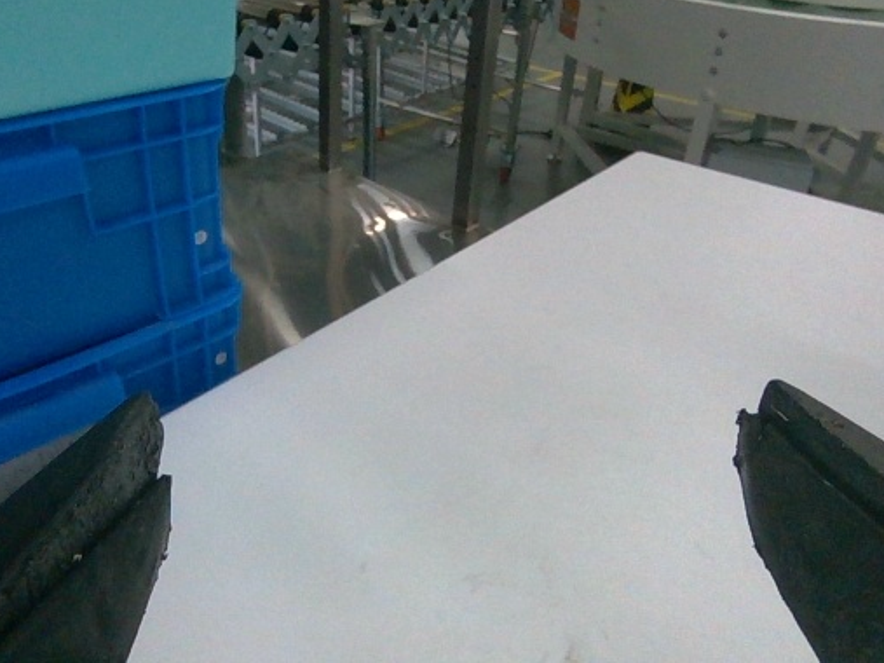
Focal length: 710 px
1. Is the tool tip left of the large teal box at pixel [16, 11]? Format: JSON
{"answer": false}
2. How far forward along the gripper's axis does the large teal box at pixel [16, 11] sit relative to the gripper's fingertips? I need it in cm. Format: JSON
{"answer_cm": 29.2}
